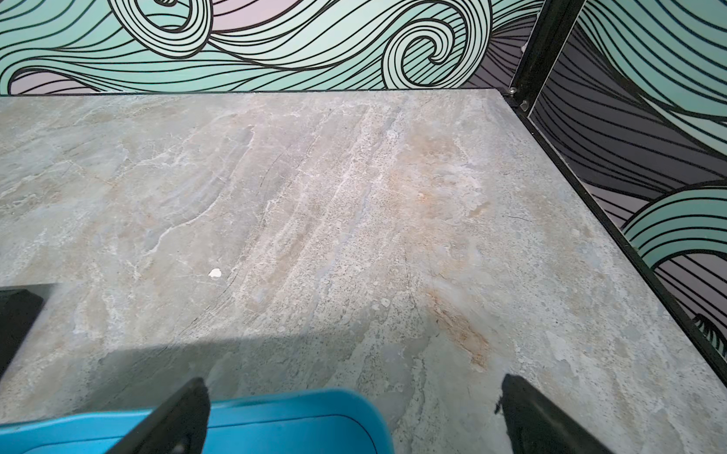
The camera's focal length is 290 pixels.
Determine whether the surface at (157, 25) is positioned farther from the camera than the surface at (100, 162).
yes
What depth would a depth sensor at the camera report for the surface at (322, 350) (centimeters)?
It's roughly 18.0 centimeters from the lens.
Does the camera see the surface at (48, 164) at a greater distance than the surface at (359, 364)?
yes
